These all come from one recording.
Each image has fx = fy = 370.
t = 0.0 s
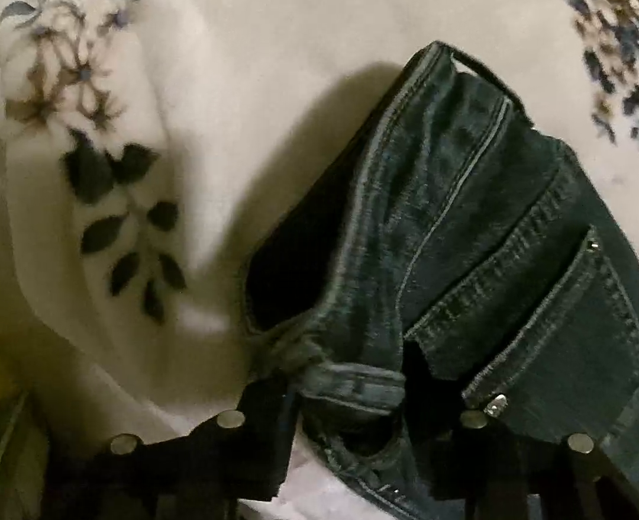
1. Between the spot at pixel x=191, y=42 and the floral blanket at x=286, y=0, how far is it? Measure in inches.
2.2 in
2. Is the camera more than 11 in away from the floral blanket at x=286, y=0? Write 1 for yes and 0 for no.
0
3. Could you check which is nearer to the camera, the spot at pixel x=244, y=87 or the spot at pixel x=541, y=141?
the spot at pixel x=541, y=141
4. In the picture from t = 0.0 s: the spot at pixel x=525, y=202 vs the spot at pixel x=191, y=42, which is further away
the spot at pixel x=191, y=42
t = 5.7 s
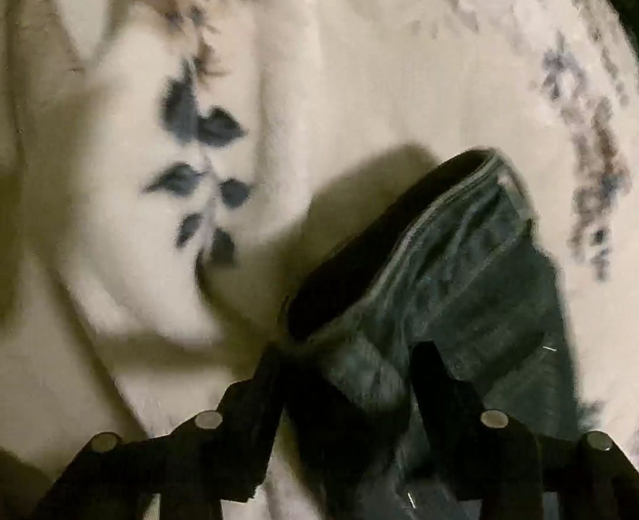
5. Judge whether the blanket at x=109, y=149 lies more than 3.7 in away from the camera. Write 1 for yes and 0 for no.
1
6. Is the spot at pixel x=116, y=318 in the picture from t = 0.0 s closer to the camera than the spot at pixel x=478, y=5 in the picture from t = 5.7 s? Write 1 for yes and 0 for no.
1
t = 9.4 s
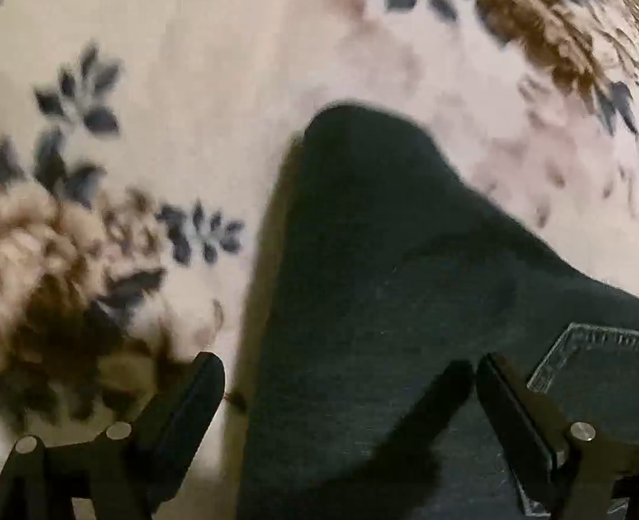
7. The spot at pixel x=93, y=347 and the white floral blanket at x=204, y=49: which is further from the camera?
the white floral blanket at x=204, y=49
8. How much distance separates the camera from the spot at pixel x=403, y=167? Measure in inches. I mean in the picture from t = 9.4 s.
5.8 in
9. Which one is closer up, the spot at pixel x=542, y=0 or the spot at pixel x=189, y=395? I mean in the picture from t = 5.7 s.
the spot at pixel x=189, y=395
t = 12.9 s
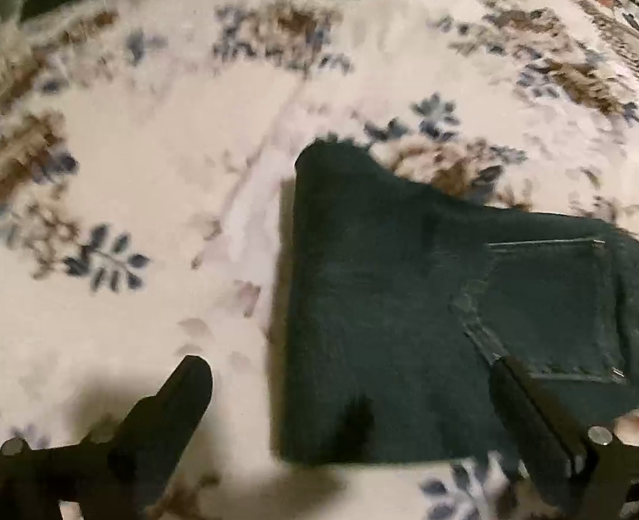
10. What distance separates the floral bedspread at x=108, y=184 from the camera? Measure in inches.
13.0 in
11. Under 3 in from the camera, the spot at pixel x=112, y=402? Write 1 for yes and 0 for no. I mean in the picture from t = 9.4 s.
0
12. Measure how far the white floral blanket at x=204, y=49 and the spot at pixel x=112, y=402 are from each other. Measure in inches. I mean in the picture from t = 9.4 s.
7.7 in
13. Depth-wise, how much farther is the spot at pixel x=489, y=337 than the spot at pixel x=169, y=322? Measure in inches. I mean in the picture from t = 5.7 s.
1.3 in
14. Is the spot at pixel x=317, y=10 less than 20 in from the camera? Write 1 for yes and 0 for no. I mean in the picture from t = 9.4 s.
1
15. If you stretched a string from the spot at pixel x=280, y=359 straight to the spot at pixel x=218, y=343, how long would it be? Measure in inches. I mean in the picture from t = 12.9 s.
2.0 in
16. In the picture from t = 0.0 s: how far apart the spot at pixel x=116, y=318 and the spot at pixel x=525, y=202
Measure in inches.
7.4 in
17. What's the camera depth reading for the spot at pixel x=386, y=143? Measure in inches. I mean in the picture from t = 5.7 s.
7.4 in
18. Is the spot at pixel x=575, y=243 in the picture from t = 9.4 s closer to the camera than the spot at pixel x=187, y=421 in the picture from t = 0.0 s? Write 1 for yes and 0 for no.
0
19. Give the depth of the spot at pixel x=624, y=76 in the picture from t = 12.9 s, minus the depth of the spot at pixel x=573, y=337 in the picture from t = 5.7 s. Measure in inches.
9.6 in
